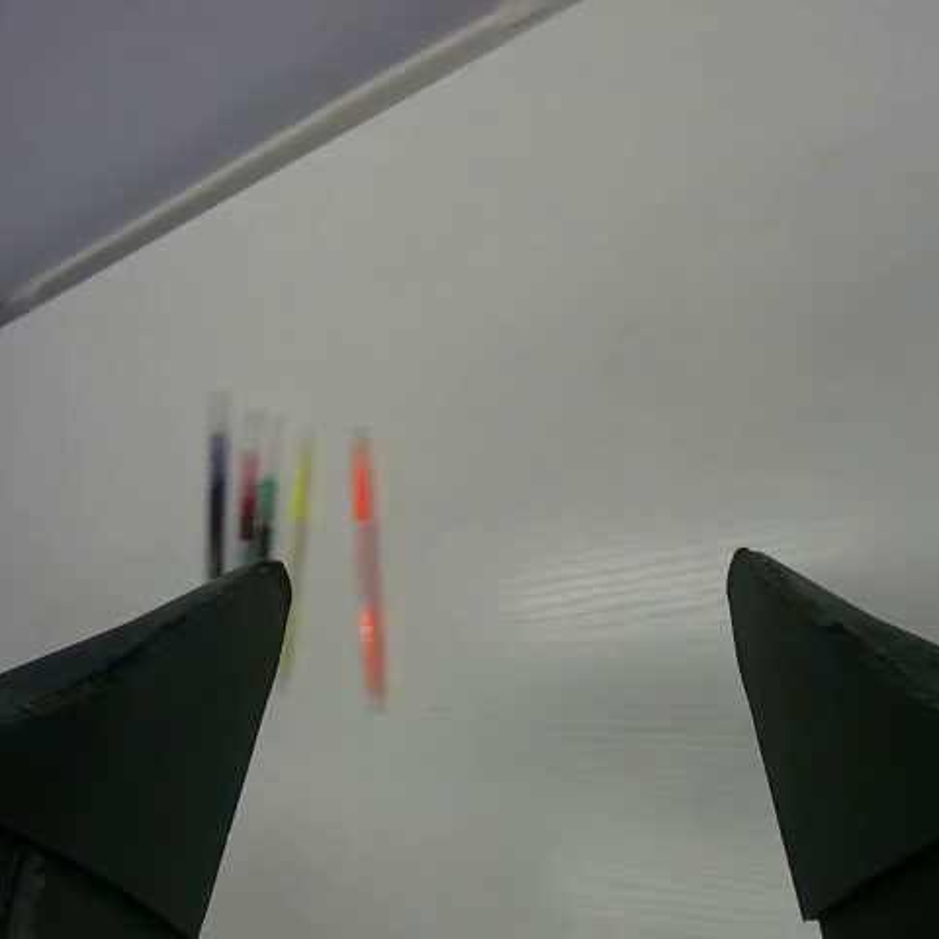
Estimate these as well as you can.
forward gripper travel left to the pale yellow pen: 210 millimeters
the pale yellow pen horizontal offset from tool tip: 130 millimeters left
